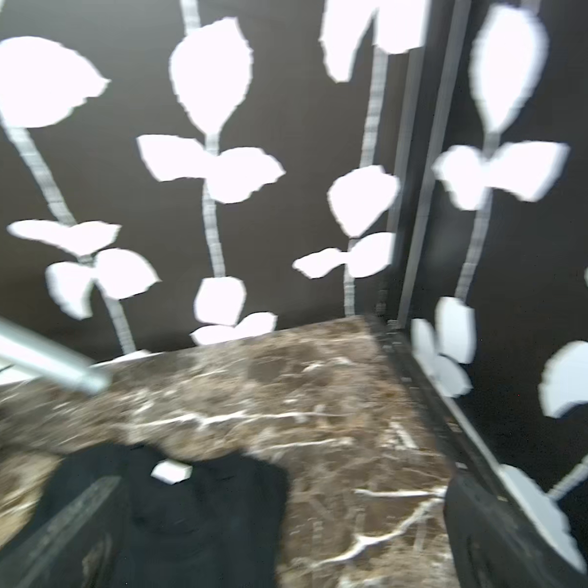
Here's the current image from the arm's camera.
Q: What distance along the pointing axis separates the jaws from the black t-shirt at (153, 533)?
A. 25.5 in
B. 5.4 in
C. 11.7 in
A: B.
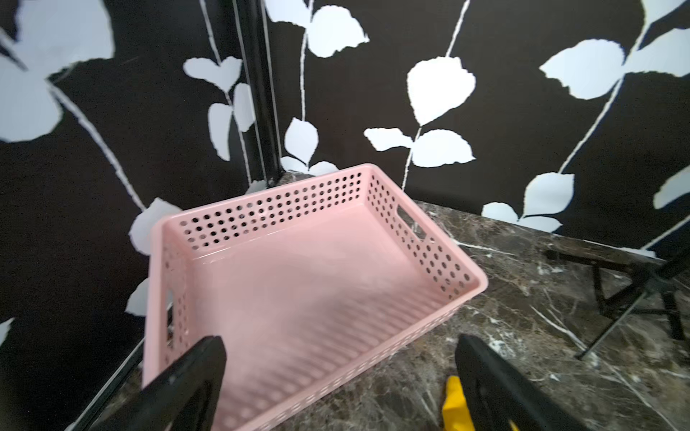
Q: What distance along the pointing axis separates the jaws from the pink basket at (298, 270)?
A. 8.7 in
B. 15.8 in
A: A.
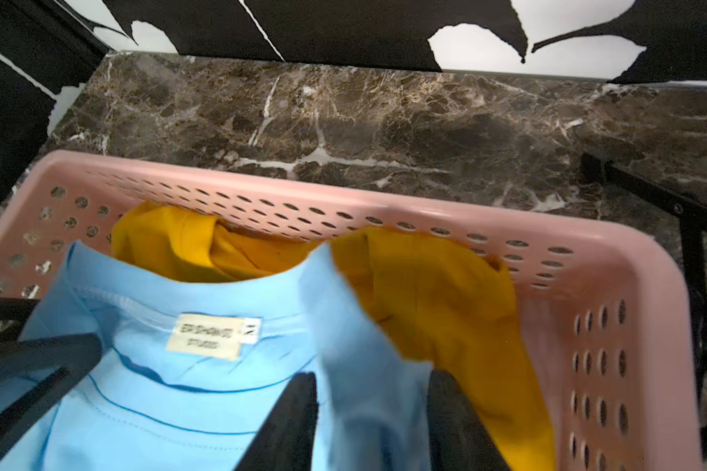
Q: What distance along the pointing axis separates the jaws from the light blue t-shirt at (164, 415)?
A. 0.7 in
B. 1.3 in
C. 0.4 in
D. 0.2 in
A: B.
